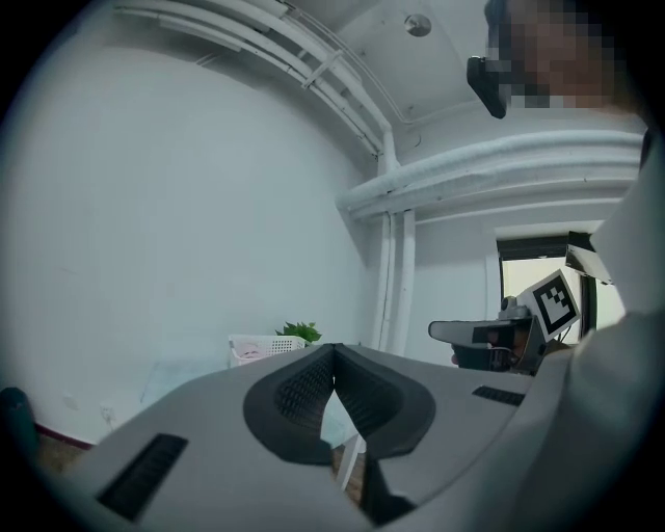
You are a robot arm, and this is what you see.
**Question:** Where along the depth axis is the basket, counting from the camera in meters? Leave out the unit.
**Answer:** 0.670

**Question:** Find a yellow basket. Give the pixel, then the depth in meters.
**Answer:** Yellow basket not found.

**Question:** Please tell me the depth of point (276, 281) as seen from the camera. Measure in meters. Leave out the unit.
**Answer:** 0.910

